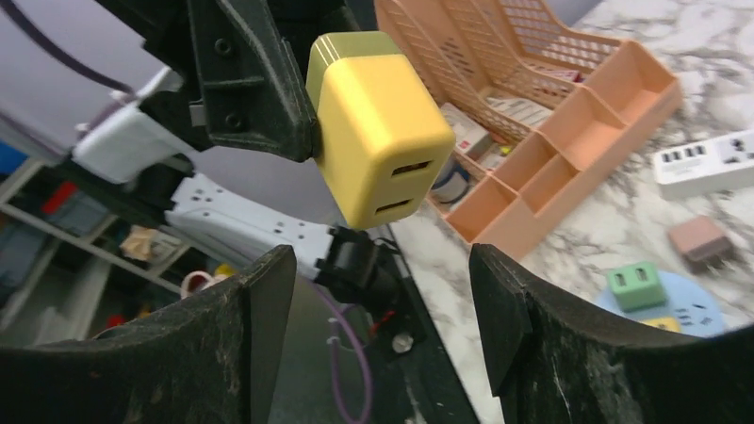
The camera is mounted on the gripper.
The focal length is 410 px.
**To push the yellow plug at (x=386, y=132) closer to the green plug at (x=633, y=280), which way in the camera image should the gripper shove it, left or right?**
right

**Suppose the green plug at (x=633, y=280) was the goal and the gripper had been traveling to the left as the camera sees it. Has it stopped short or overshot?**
overshot

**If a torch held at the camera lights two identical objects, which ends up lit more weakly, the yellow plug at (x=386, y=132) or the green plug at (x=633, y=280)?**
the green plug

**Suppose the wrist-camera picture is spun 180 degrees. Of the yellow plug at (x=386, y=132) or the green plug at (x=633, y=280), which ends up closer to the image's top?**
the green plug

